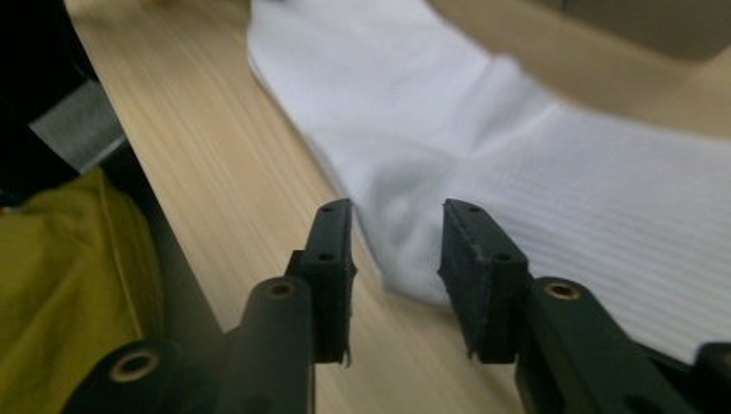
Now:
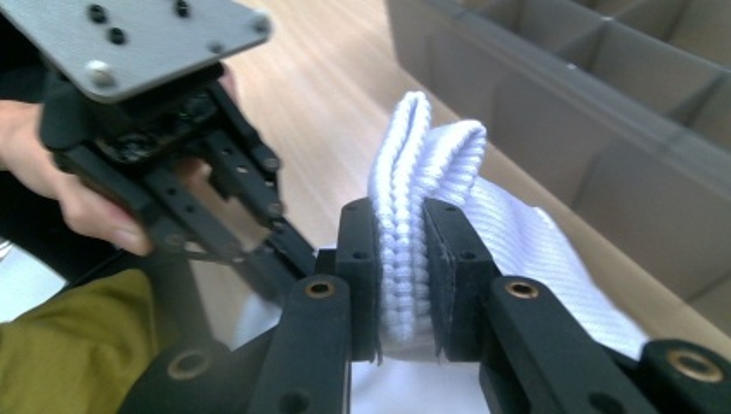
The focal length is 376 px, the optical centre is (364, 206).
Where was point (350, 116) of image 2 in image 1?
out of view
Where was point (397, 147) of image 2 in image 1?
out of view
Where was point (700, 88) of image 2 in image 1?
out of view
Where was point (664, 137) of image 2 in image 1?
out of view
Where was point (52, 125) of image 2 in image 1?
out of view
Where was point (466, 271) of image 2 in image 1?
on the gripper
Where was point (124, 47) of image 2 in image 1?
out of view
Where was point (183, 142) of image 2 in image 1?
out of view
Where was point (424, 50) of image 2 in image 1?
out of view
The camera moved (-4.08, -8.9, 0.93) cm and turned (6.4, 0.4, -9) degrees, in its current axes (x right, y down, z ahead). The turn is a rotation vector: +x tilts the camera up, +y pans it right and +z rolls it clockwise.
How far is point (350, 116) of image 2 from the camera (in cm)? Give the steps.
In image 1: out of view, so can't triangulate
Estimated depth ≈ 26.3 cm
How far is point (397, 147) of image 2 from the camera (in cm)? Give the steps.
In image 1: out of view, so can't triangulate
Estimated depth ≈ 13.4 cm
